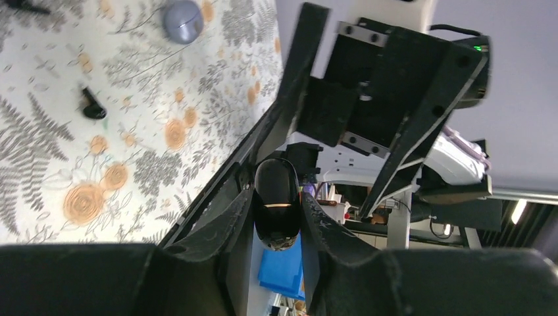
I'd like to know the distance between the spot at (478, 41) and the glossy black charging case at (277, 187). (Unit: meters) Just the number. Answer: 0.219
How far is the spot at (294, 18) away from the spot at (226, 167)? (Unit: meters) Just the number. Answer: 0.455
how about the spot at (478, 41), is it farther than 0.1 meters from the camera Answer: yes
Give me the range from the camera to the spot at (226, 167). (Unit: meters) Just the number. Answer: 0.532
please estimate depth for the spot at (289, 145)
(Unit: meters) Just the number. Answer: 0.597
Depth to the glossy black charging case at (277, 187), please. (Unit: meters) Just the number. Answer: 0.135
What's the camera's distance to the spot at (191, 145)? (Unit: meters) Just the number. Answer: 0.421
